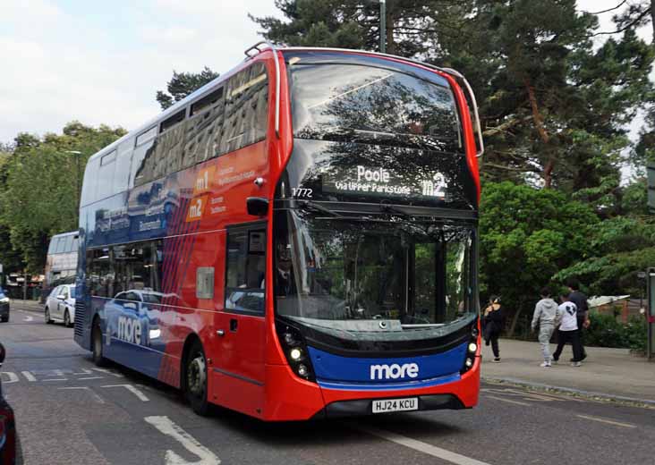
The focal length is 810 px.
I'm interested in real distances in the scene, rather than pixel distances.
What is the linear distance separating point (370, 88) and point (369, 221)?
1525 mm

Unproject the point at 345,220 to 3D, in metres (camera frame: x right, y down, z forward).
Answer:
(0.18, -0.12, 8.07)

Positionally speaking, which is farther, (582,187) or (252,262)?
(582,187)

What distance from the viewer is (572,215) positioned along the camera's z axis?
89.8 feet

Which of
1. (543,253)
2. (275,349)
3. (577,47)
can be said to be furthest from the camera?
(577,47)

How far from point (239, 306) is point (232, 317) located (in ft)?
0.77

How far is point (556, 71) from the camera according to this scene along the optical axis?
3048 centimetres

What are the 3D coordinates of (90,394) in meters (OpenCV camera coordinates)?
(-3.41, 2.34, 11.73)

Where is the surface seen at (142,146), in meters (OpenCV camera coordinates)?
(-2.98, -1.39, 13.13)

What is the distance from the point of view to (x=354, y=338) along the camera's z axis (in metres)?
7.90

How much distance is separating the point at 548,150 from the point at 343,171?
24382 millimetres

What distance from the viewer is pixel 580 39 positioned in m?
30.9

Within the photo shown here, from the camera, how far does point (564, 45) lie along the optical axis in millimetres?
30875

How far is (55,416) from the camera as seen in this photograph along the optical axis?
9.93 meters

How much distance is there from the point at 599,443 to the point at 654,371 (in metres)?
8.52

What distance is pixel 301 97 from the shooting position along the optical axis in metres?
8.30

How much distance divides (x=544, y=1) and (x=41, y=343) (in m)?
20.8

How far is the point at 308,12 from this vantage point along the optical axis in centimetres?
3306

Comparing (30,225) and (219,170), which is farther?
(30,225)

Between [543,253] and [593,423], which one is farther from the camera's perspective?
[543,253]

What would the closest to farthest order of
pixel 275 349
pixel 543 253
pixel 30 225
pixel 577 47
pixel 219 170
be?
1. pixel 275 349
2. pixel 219 170
3. pixel 543 253
4. pixel 577 47
5. pixel 30 225

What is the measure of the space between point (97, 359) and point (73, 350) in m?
4.43

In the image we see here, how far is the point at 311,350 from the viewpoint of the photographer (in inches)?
306
